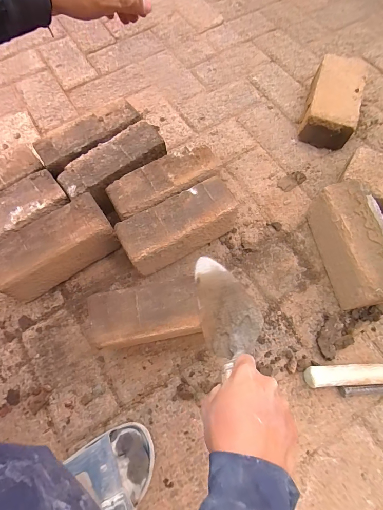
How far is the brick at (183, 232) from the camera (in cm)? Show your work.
Opposite edges: (125, 253), (234, 198)
True span ≈ 22.8 cm
Apparent span = √((234 − 125)² + (253 − 198)²) = 122 px
Focal length ≈ 290 px
Distance from the camera = focal length × true span ÷ apparent span = 290 × 22.8 ÷ 122 = 54.2 cm
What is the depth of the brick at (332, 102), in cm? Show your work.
Opposite edges: (347, 57), (321, 148)
True span ≈ 22.1 cm
Apparent span = √((347 − 321)² + (148 − 57)²) = 95 px
Distance from the camera = focal length × true span ÷ apparent span = 290 × 22.1 ÷ 95 = 67.5 cm
